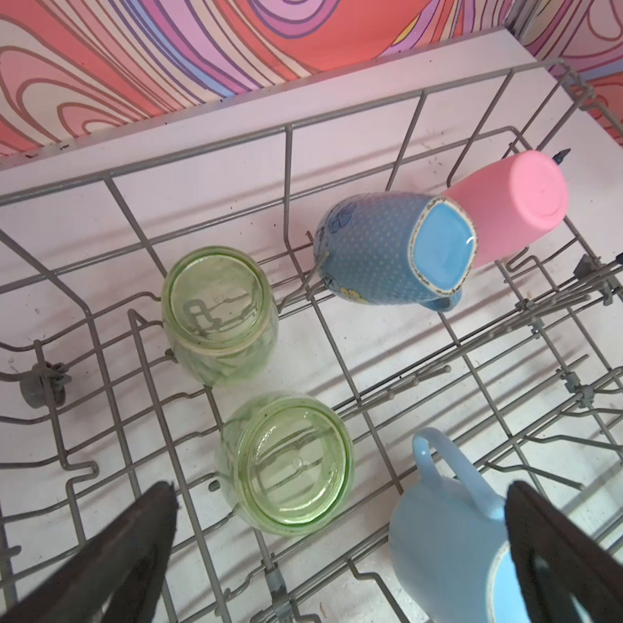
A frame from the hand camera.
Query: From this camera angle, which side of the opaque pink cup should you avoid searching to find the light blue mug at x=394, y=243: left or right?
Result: Right
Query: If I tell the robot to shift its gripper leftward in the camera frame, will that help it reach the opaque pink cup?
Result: No
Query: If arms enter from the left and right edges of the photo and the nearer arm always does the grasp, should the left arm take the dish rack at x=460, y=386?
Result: No
